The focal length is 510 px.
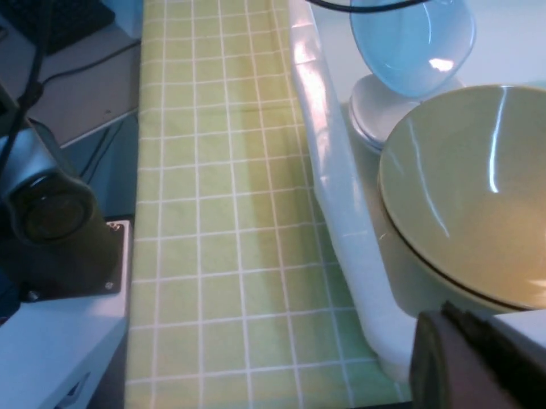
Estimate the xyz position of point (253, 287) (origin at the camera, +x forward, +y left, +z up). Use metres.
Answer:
(0.440, 0.017, -0.071)

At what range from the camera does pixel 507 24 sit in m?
0.588

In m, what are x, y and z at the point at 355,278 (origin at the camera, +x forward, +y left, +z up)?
(0.301, -0.048, -0.043)

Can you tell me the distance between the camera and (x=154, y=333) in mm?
419

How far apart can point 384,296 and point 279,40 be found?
0.433 meters

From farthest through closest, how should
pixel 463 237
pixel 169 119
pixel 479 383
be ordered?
1. pixel 169 119
2. pixel 463 237
3. pixel 479 383

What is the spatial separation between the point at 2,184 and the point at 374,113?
0.338 meters

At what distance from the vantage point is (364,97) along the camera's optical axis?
0.523 metres

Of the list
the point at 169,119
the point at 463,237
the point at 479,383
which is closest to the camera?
the point at 479,383

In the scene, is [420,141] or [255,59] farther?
[255,59]

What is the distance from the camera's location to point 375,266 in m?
0.301

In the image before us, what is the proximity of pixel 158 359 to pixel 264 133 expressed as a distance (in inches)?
10.11

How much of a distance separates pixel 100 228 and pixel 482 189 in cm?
32.4

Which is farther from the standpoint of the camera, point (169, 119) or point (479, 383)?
point (169, 119)

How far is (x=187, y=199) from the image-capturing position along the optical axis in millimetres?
498

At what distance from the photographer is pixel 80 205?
40.4 cm

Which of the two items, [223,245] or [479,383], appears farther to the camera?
[223,245]

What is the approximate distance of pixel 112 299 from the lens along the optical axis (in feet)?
1.464

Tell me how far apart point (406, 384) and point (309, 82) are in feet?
0.790

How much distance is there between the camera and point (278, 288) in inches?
17.21

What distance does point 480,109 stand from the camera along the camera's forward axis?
17.05 inches

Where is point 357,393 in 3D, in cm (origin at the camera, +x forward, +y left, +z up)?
(38.4, -6.2, -14.1)

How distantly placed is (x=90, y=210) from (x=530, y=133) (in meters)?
0.365
